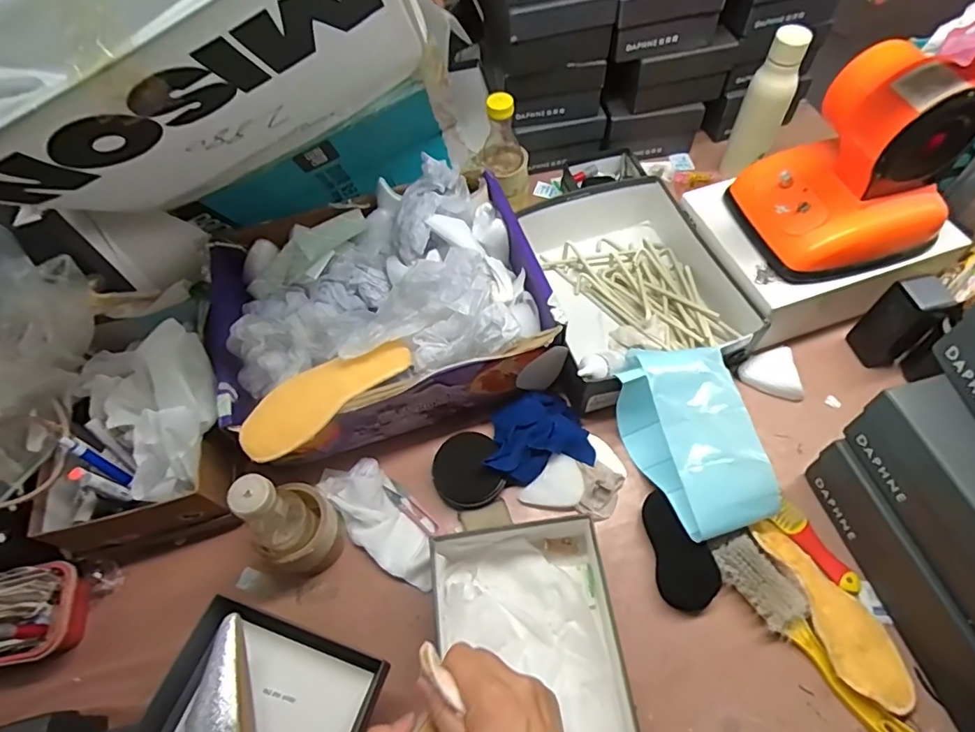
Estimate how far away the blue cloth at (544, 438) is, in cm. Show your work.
Endpoints: (485, 458), (595, 458)
True size ≈ 14.0 cm
Size in pixels = 595 - 485 = 110 px
Focal length ≈ 550 px
Depth = focal length × true size / size in pixels = 550 × 14.0 / 110 = 70.0 cm
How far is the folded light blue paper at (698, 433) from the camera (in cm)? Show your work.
Endpoints: (640, 349), (723, 535)
True size ≈ 24.5 cm
Size in pixels = √((723 - 640)² + (535 - 349)²) = 204 px
Depth = focal length × true size / size in pixels = 550 × 24.5 / 204 = 66.1 cm
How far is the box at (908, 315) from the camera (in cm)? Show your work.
Endpoints: (856, 357), (942, 282)
True size ≈ 14.6 cm
Size in pixels = √((942 - 856)² + (357 - 282)²) = 114 px
Depth = focal length × true size / size in pixels = 550 × 14.6 / 114 = 70.4 cm
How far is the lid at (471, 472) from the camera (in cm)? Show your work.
Endpoints: (467, 431), (467, 510)
True size ≈ 9.9 cm
Size in pixels = 510 - 431 = 79 px
Depth = focal length × true size / size in pixels = 550 × 9.9 / 79 = 68.9 cm
